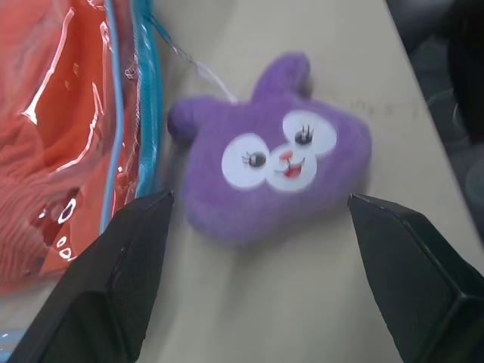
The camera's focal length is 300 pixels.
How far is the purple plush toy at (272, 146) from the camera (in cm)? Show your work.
Physical size: about 9.1 cm
Edge pixels: (183, 186), (348, 113)
Size in the image = sqrt((348 - 183)^2 + (186 - 113)^2) = 180 px
Depth = focal length * physical size / size in the image = 300 * 9.1 / 180 = 15.2 cm
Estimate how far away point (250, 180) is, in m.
0.140
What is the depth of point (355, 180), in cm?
14.6
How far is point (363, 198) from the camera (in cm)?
9.4
